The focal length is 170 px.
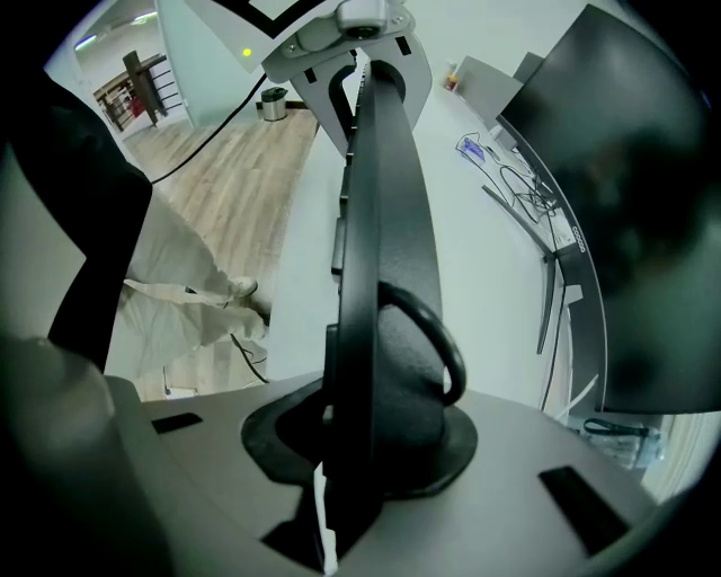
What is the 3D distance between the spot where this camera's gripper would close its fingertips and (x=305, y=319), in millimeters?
63

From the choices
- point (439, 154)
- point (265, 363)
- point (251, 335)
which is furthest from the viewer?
point (265, 363)

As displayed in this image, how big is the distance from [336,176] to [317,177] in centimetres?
2.4

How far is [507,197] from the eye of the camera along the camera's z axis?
30.2 cm

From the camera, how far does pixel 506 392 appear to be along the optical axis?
0.566 feet

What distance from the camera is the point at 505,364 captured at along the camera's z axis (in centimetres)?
18.2

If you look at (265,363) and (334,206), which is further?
(265,363)

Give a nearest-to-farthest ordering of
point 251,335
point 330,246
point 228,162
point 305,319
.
point 305,319 → point 330,246 → point 251,335 → point 228,162

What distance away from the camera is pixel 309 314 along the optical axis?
14.7cm

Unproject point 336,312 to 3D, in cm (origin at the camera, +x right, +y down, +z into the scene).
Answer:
(-2.4, 2.3, 15.3)

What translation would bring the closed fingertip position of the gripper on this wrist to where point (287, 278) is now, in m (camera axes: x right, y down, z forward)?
(-0.062, -0.061, 0.044)

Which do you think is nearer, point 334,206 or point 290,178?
point 334,206

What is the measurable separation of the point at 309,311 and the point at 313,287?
22 millimetres

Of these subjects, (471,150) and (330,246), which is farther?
(471,150)

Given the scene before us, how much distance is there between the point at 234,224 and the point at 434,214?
3.761 ft

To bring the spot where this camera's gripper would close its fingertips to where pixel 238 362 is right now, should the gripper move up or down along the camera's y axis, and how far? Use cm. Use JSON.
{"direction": "down", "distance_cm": 34.2}

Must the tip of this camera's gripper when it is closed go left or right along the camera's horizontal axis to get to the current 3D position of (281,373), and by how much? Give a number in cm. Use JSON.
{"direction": "left", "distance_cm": 6.3}

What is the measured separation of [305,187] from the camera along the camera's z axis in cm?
18.0

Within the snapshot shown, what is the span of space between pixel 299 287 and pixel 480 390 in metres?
0.24

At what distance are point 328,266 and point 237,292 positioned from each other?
823 mm

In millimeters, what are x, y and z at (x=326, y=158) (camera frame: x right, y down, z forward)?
(-49, -177, 198)

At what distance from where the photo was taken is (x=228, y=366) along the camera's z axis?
715mm

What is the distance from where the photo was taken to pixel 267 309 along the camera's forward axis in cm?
83.7

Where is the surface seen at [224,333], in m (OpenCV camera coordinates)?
(-0.508, 0.169, 0.517)

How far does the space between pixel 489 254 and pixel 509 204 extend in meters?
0.21

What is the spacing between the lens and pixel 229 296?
2.249ft

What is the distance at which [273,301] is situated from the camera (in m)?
0.14
